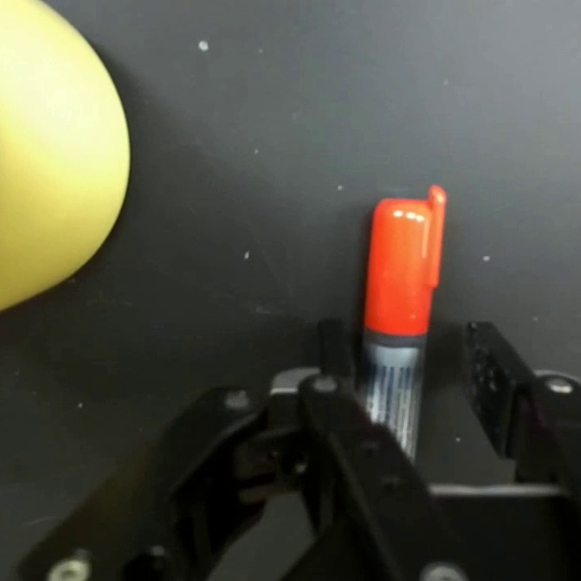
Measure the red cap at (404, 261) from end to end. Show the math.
Physical size ≈ 3.7 cm
Edge pixels: (398, 334), (410, 199)
Apparent size = √((410 - 398)² + (334 - 199)²) = 136 px
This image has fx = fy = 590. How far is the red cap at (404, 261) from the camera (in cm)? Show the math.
Depth = focal length · physical size / apparent size = 590 · 3.7 / 136 = 16.1 cm
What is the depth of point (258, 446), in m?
0.116
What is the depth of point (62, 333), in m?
0.185
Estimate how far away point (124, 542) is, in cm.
8.3
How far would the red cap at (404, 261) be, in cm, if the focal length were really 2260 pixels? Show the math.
Depth = focal length · physical size / apparent size = 2260 · 3.7 / 136 = 61.5 cm
